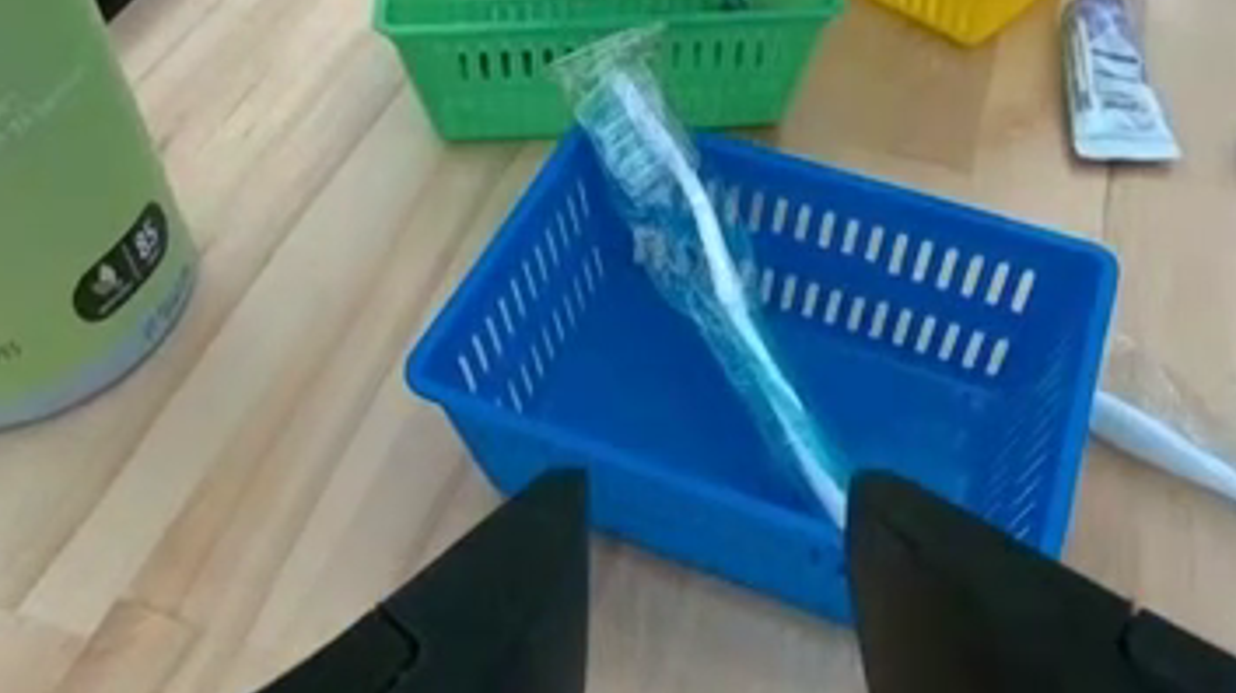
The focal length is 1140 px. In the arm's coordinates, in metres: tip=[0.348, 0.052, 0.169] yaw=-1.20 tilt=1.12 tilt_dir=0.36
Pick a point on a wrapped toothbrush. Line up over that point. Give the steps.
Wrapped toothbrush: pixel (698, 292)
Spot straight below the gripper: below the image
Offset right in the image ~ 0.012 m
Offset up in the image ~ 0.154 m
Image right, in the arm's axes = (cos(yaw), sin(yaw)) = (cos(-1.20), sin(-1.20)) = (0.362, -0.932)
Image up, in the arm's axes = (-sin(yaw), cos(yaw)) = (0.932, 0.362)
Move = offset right * image right + offset up * image up = 0.012 * (0.362, -0.932) + 0.154 * (0.932, 0.362) = (0.148, 0.045) m
New position = tip + move = (0.348, 0.052) + (0.148, 0.045) = (0.496, 0.097) m
Length of the move = sqrt(0.148**2 + 0.045**2) = 0.155 m
Already lined up (within 0.02 m)? 0.155 >= 0.02, so no
